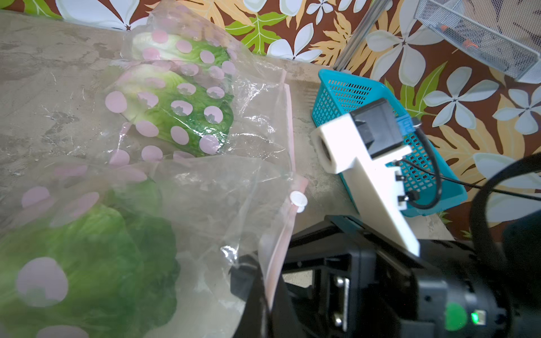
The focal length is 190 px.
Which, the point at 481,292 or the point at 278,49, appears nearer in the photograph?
the point at 481,292

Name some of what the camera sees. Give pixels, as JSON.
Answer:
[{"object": "white slider", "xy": [298, 200]}]

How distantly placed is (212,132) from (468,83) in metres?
0.649

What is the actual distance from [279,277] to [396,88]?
29.77 inches

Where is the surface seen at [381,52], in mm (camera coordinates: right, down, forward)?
(394, -378, 667)

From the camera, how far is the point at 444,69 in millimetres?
522

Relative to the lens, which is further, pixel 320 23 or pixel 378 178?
pixel 320 23

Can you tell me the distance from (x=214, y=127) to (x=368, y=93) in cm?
49.4

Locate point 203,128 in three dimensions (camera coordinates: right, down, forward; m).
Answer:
(-0.090, -0.050, 0.258)

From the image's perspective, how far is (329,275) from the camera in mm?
106

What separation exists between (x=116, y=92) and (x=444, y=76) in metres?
0.752

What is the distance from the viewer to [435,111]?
1.806 ft

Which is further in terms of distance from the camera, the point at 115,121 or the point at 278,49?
the point at 278,49

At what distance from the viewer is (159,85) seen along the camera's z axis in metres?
0.259

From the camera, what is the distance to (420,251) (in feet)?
0.381

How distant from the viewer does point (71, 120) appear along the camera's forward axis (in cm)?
28.9

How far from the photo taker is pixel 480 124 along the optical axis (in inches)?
18.66

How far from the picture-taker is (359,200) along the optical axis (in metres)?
0.136
